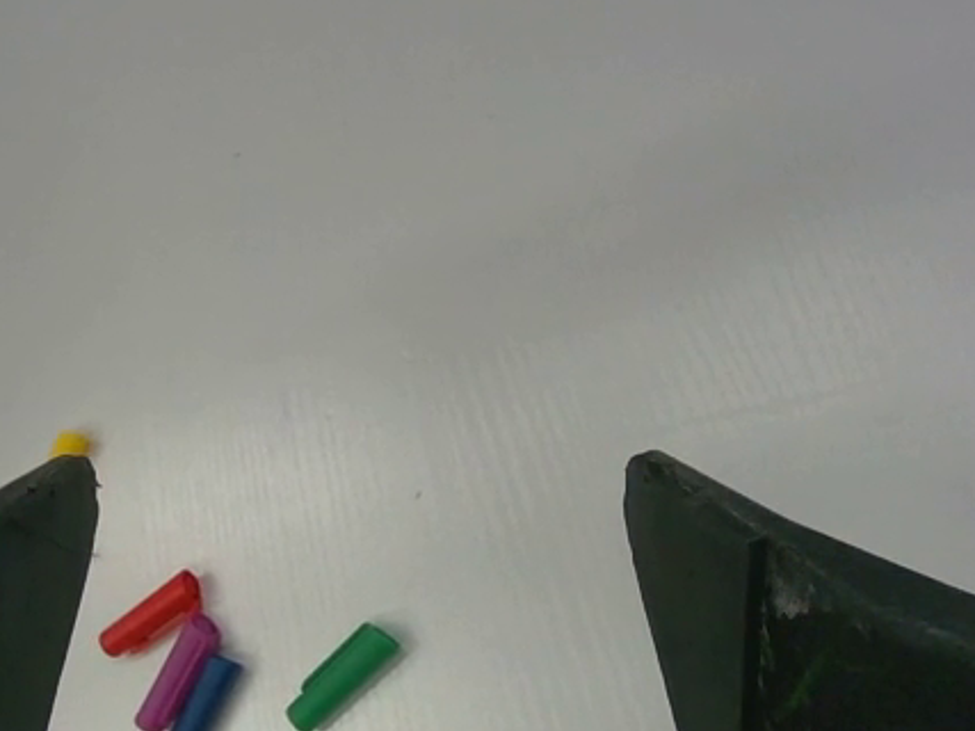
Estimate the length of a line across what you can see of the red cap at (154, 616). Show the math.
True size ~ 4.1 cm
Endpoints: (108, 652), (197, 584)
Size in the image = sqrt((197 - 108)**2 + (652 - 584)**2) = 112 px
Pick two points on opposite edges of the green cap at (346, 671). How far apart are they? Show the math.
True size ~ 4.2 cm
Endpoints: (291, 723), (386, 634)
Size in the image = sqrt((386 - 291)**2 + (723 - 634)**2) = 130 px
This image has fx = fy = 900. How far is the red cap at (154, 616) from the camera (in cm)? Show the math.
Distance = focal length * true size / size in the image = 900 * 4.1 / 112 = 32.9 cm
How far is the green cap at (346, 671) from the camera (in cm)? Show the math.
Distance = focal length * true size / size in the image = 900 * 4.2 / 130 = 29.1 cm
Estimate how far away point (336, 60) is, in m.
0.359
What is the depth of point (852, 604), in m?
0.083
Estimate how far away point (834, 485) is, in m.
0.243
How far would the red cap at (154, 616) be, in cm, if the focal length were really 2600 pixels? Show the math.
Distance = focal length * true size / size in the image = 2600 * 4.1 / 112 = 95.2 cm
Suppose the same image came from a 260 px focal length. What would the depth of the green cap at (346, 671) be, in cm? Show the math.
Distance = focal length * true size / size in the image = 260 * 4.2 / 130 = 8.4 cm
